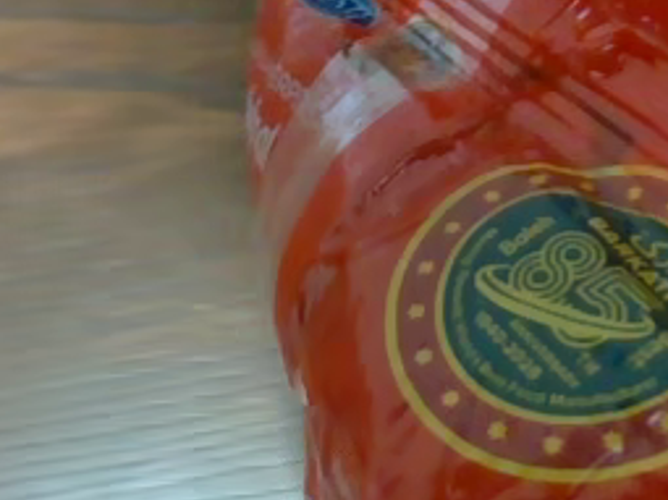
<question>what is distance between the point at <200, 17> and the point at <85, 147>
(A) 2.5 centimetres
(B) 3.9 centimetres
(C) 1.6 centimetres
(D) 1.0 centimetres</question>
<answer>B</answer>
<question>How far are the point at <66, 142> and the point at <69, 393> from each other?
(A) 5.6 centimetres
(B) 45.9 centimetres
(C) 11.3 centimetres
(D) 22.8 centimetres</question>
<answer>A</answer>
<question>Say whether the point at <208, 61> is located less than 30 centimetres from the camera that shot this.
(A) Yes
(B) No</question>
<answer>A</answer>
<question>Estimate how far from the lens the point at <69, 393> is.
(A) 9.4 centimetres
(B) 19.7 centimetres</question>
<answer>B</answer>
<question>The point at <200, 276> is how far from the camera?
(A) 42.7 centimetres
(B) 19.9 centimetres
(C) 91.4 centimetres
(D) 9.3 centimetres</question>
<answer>B</answer>
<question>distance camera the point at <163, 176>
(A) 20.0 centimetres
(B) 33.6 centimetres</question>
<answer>A</answer>
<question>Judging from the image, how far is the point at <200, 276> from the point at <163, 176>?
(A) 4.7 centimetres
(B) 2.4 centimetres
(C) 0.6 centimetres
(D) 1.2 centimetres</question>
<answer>B</answer>
